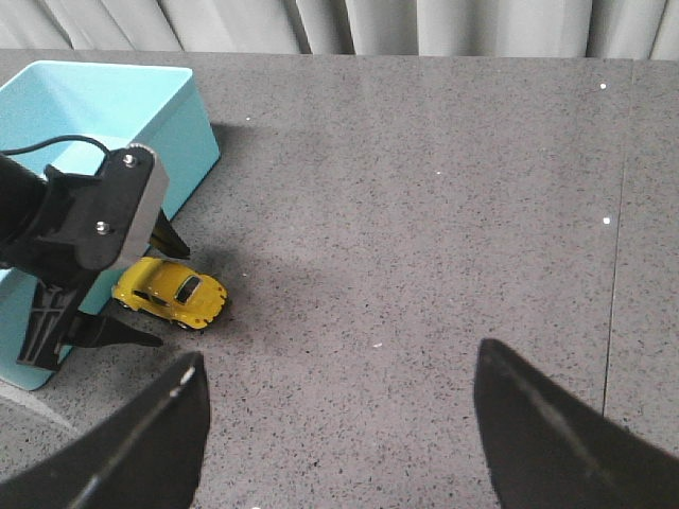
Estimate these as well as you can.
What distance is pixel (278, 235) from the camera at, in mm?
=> approx. 492 millimeters
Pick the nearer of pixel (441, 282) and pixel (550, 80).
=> pixel (441, 282)
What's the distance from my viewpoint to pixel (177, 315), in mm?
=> approx. 425 millimeters
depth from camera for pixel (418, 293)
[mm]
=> approx. 416 millimeters
